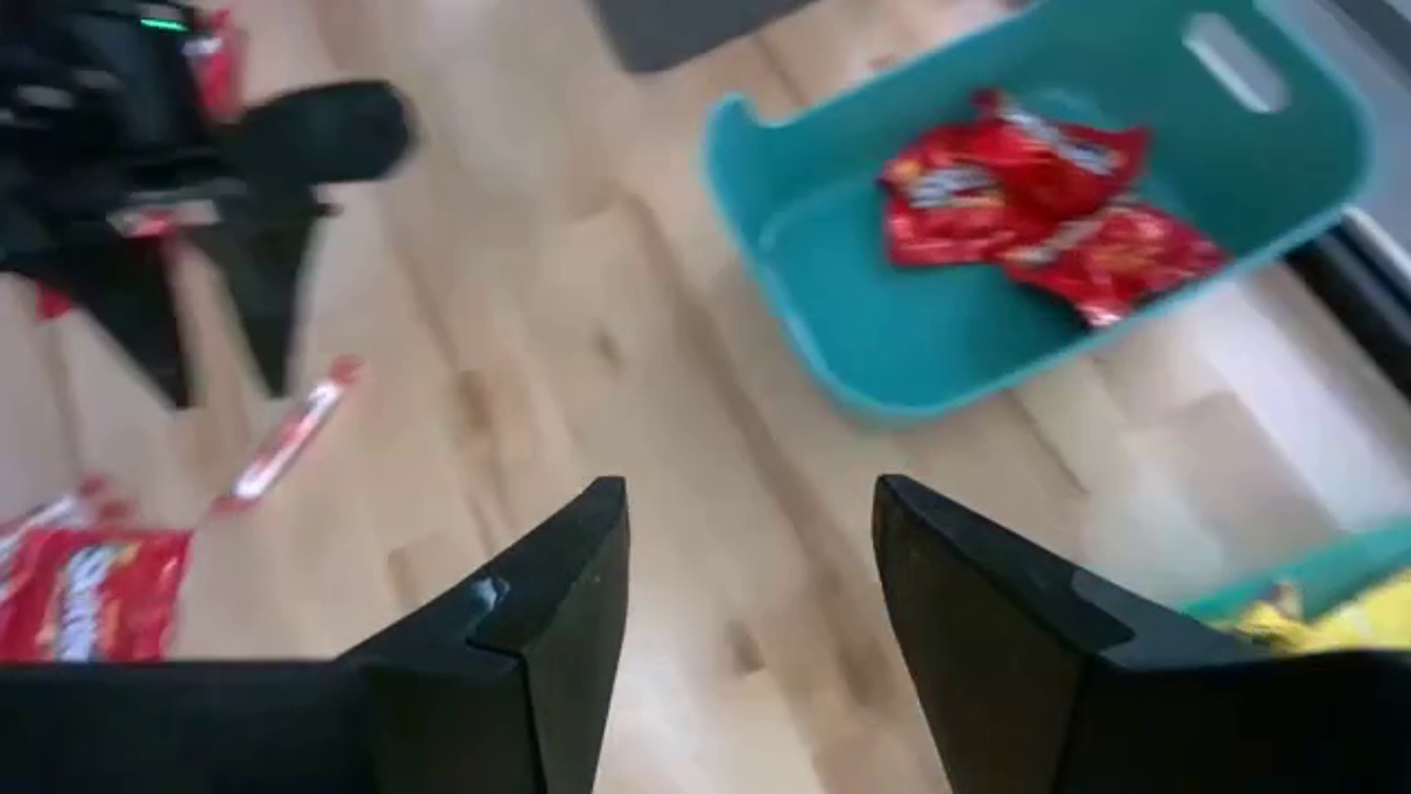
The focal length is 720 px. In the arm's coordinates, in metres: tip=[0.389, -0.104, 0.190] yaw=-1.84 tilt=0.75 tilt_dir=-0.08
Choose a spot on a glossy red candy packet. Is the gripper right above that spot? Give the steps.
Glossy red candy packet: at (1118, 254)
Spot straight below the gripper: (812, 611)
Gap right in the picture ≈ 0.127 m
Gap up in the picture ≈ 0.127 m
Picture right, in the arm's axes = (cos(yaw), sin(yaw)) = (cos(-1.84), sin(-1.84)) = (-0.266, -0.964)
Picture up, in the arm's axes = (-sin(yaw), cos(yaw)) = (0.964, -0.266)
Move = gap right · picture right + gap up · picture up = 0.127 · (-0.266, -0.964) + 0.127 · (0.964, -0.266) = (0.089, -0.156) m
Goal = tip + move = (0.389, -0.104) + (0.089, -0.156) = (0.478, -0.260) m
Length of the move = √(0.089² + (-0.156)²) = 0.180 m
Lined up (within 0.02 m)? 0.180 ≥ 0.02, so no
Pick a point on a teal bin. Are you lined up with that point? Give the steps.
Teal bin: at (913, 340)
Spot straight below the gripper: (812, 611)
Gap right in the picture ≈ 0.050 m
Gap up in the picture ≈ 0.110 m
Picture right, in the arm's axes = (cos(yaw), sin(yaw)) = (cos(-1.84), sin(-1.84)) = (-0.266, -0.964)
Picture up, in the arm's axes = (-sin(yaw), cos(yaw)) = (0.964, -0.266)
Move = gap right · picture right + gap up · picture up = 0.050 · (-0.266, -0.964) + 0.110 · (0.964, -0.266) = (0.093, -0.077) m
Goal = tip + move = (0.389, -0.104) + (0.093, -0.077) = (0.482, -0.181) m
Length of the move = √(0.093² + (-0.077)²) = 0.121 m
Lined up (within 0.02 m)? 0.121 ≥ 0.02, so no
